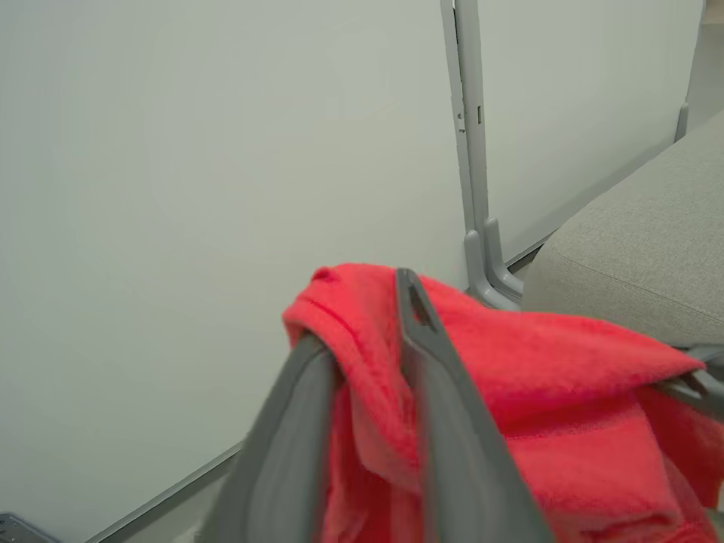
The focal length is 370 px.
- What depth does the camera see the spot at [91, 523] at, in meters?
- Approximately 0.662 m.
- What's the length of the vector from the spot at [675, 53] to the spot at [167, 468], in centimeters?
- Approximately 165.8 cm.
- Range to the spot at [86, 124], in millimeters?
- Approximately 437 mm.
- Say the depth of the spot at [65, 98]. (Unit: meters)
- Approximately 0.416 m.
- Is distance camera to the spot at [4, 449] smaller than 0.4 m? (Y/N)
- N.
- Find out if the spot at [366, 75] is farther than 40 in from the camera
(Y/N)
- N.
